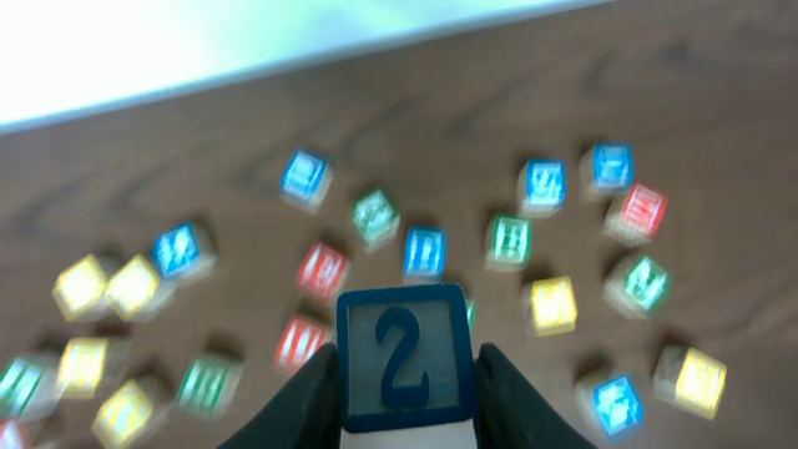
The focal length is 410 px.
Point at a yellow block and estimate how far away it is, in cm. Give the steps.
Position in the image: (552, 292)
Edges: (533, 309), (573, 303)
Apparent span = sqrt((573 - 533)^2 + (309 - 303)^2) = 40 px
Physical span: about 3.2 cm
Depth = focal length * physical span / apparent span = 410 * 3.2 / 40 = 32.8 cm
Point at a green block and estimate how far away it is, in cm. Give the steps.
Position in the image: (646, 281)
Edges: (629, 269), (663, 297)
Apparent span = sqrt((663 - 629)^2 + (297 - 269)^2) = 44 px
Physical span: about 3.2 cm
Depth = focal length * physical span / apparent span = 410 * 3.2 / 44 = 29.8 cm
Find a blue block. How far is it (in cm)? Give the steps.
Position in the image: (405, 359)
Edges: (340, 363), (470, 352)
Apparent span = sqrt((470 - 340)^2 + (363 - 352)^2) = 130 px
Physical span: about 2.7 cm
Depth = focal length * physical span / apparent span = 410 * 2.7 / 130 = 8.5 cm
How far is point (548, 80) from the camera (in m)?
0.382
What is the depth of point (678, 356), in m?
0.308
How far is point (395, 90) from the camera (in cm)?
38.0
